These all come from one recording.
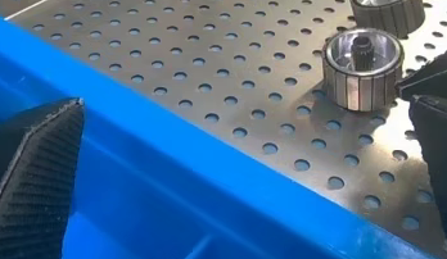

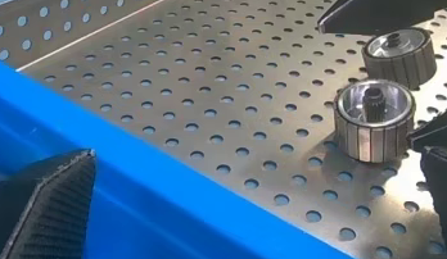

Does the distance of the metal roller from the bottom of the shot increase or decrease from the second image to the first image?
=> increase
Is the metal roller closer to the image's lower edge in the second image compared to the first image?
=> yes
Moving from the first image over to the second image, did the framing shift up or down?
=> up
